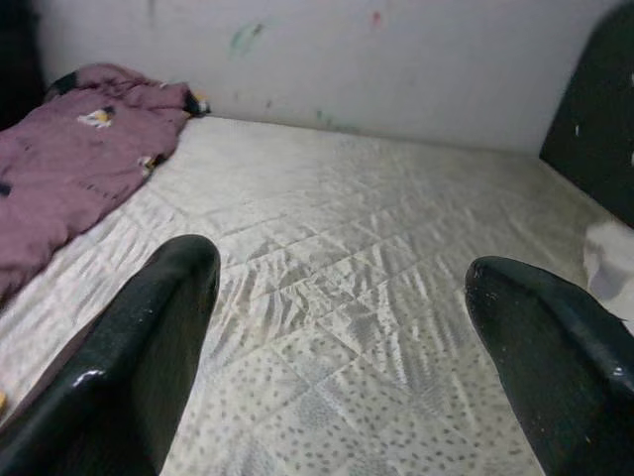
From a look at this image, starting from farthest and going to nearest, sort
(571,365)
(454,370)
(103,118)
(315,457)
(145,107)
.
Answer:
1. (145,107)
2. (103,118)
3. (454,370)
4. (315,457)
5. (571,365)

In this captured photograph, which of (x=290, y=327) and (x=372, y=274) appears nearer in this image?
(x=290, y=327)

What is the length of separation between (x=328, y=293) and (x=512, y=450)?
339 millimetres

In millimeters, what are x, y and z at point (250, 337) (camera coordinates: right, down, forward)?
(-100, 143, 579)

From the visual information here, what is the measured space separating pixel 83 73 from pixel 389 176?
1.032 m

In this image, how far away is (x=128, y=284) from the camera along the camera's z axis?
7.6cm

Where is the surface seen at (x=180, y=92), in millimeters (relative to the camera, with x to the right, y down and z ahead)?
(-442, -463, 1276)

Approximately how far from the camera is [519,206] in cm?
108.3

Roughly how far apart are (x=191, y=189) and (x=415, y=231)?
522 mm

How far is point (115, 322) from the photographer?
64 millimetres

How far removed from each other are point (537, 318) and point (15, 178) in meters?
1.032

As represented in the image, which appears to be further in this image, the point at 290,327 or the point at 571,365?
the point at 290,327

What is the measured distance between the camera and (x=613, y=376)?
58 mm

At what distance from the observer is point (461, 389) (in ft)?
1.793

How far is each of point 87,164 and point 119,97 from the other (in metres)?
0.433

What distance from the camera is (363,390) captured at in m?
0.525

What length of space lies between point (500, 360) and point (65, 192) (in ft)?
3.022

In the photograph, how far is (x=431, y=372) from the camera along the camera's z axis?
0.565 metres

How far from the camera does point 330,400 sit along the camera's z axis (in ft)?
1.664

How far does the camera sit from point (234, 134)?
1.270 m

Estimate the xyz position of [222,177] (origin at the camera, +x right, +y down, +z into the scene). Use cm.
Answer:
(-24.4, -15.3, 101.0)

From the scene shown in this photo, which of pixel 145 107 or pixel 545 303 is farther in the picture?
pixel 145 107

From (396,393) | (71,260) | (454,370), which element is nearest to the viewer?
(396,393)
